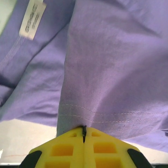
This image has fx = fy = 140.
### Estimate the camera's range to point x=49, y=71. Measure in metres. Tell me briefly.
I'd estimate 0.183 m.

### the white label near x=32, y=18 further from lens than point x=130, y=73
no

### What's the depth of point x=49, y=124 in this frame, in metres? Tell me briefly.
Around 0.226 m.

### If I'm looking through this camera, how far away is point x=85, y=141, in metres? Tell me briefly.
Approximately 0.071 m.

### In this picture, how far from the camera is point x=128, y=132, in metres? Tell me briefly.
Approximately 0.150 m.

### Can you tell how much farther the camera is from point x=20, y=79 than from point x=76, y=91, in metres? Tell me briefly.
0.067 m more distance.

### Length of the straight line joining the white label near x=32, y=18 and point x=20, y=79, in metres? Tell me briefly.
Around 0.076 m, point to point.

